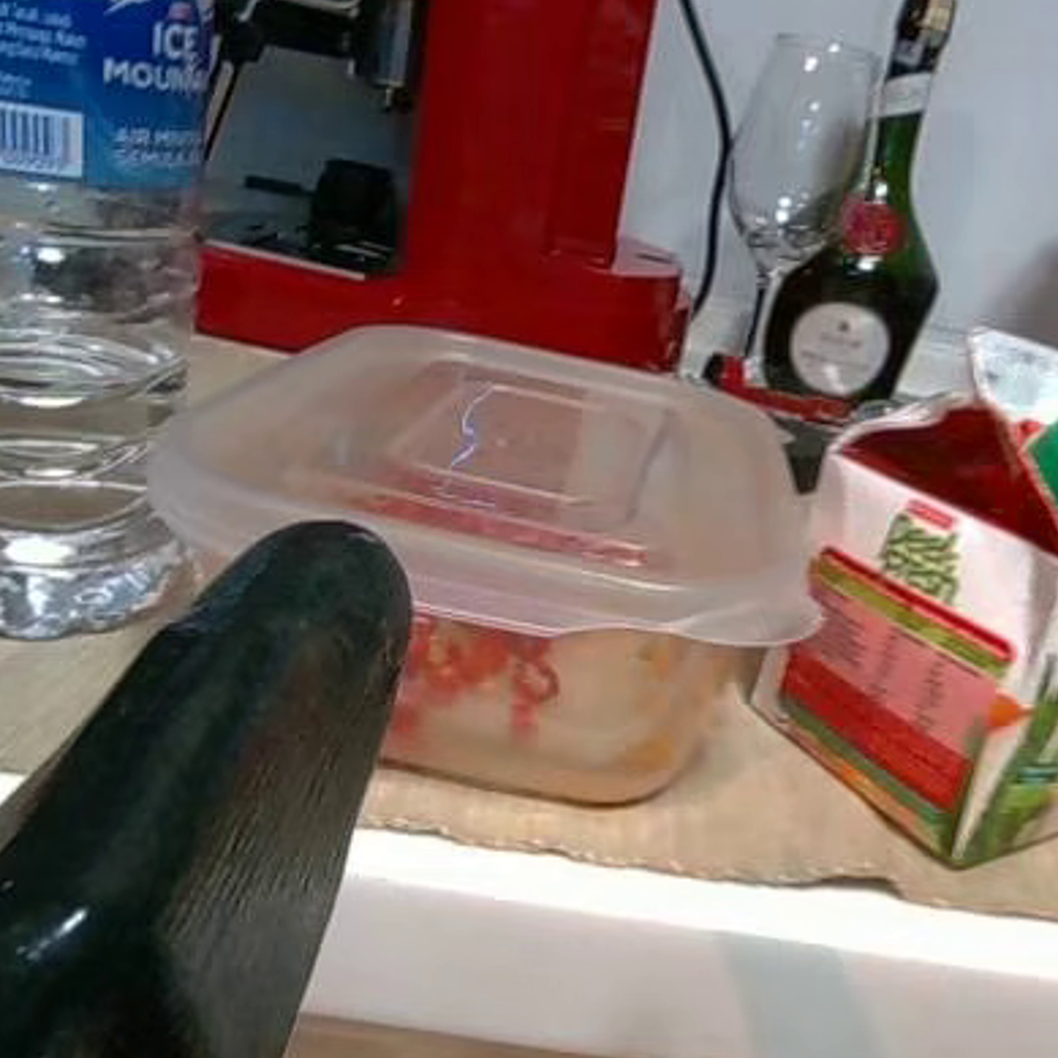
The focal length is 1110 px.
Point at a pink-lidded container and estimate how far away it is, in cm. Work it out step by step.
Location: (575, 605)
Endpoints: (152, 492), (812, 630)
Apparent size = sqrt((812 - 152)^2 + (630 - 492)^2) = 674 px
True size: about 12.2 cm
Distance = focal length * true size / apparent size = 1110 * 12.2 / 674 = 20.1 cm
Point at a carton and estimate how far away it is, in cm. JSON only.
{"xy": [936, 692], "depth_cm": 23.4}
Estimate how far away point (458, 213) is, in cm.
50.2
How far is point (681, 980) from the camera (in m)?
0.211
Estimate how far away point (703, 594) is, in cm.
19.9
